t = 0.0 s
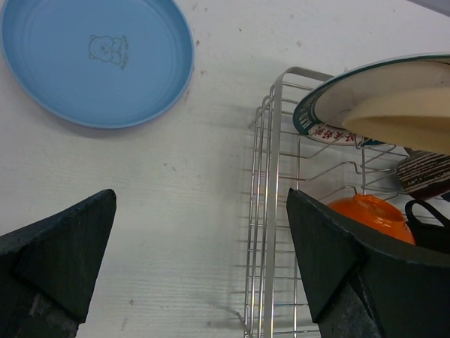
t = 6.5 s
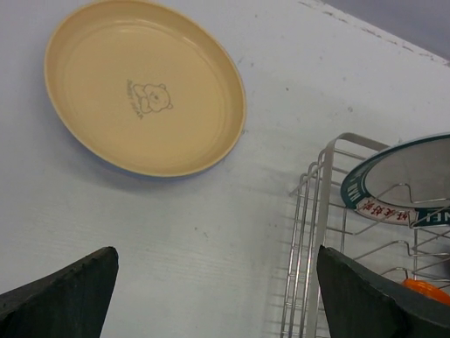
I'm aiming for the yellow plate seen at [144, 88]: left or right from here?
Left, that's it.
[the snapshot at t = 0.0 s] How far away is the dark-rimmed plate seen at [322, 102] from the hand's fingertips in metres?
Around 0.223 metres, I'd say.
